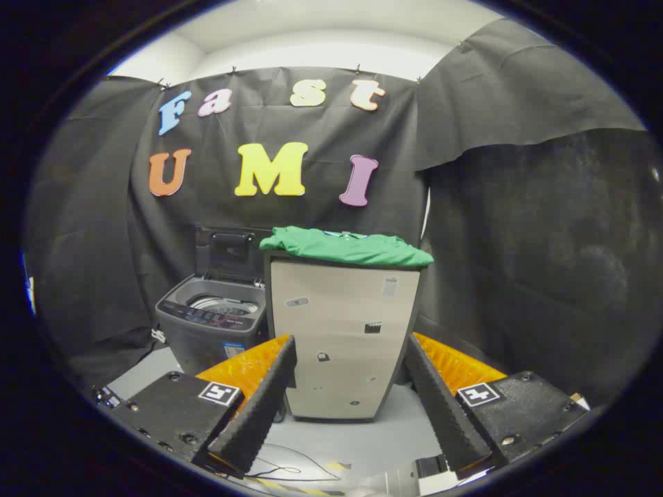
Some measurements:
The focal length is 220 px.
what depth is the tall pale cabinet @ 342,338 at
20.8 inches
Along the viewing direction, how far away is the spot at 323,300?
19.7 inches
Estimate the camera's range to the folded green garment @ 347,247.
21.5 inches
Please report the distance between the lens and the small grey top-loading washing machine @ 211,328.
20.0 inches
